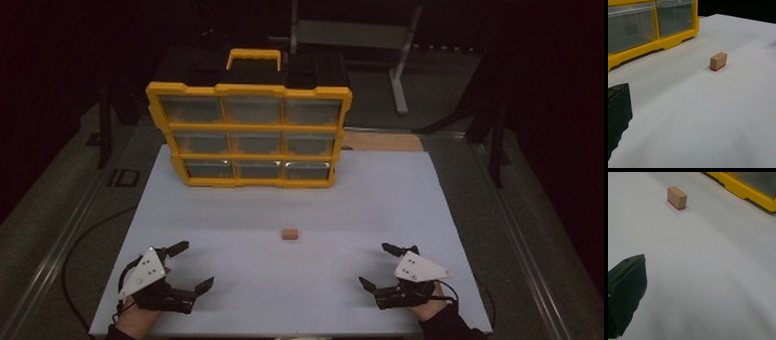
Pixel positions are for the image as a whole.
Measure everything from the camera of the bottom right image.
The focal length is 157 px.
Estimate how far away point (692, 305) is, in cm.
14.9
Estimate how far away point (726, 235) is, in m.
0.232
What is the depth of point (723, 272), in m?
0.182
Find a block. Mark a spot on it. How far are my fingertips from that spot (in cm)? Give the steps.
Where the fingertips would meet: pixel (709, 262), depth ≈ 11.2 cm
Block: pixel (677, 197), depth ≈ 24.5 cm
Forward = object depth - fingertip depth = 24.5 - 11.2 = 13.3 cm
Right of the fingertips ≈ -4.1 cm
Down from the fingertips ≈ -9.5 cm
Distance = sqrt(forward^2 + right^2 + down^2) = sqrt(13.3^2 + (-4.1)^2 + (-9.5)^2) = 16.9 cm
